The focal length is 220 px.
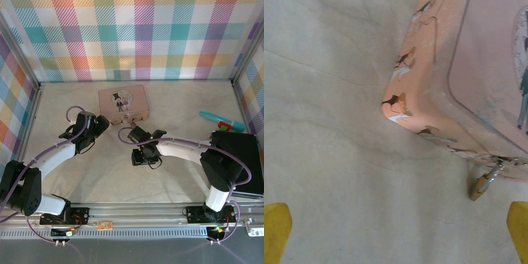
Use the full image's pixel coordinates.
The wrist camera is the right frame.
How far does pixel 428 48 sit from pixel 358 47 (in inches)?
2.67

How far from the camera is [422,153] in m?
0.23

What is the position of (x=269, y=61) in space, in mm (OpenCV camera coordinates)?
(-94, -53, 160)

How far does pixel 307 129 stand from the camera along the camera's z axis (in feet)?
0.56

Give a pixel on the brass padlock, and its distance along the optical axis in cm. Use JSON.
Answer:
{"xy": [480, 186], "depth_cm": 24.7}

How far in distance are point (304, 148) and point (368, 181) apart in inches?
2.52

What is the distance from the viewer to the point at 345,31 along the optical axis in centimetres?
19.5

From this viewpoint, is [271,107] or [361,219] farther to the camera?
[361,219]

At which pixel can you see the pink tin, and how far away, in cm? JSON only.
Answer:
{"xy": [487, 82], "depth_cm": 16.4}

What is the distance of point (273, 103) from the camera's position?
0.16 meters

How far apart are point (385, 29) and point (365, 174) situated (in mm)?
146

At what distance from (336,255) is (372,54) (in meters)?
0.18

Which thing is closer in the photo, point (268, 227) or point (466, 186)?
point (268, 227)

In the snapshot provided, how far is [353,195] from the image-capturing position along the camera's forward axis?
0.616 ft

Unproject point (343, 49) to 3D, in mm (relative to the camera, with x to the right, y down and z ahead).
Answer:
(-47, -74, 193)

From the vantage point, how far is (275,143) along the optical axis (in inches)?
6.22

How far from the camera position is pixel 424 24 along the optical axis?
202 millimetres

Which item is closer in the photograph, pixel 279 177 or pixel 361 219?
pixel 279 177

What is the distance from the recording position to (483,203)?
0.28 metres
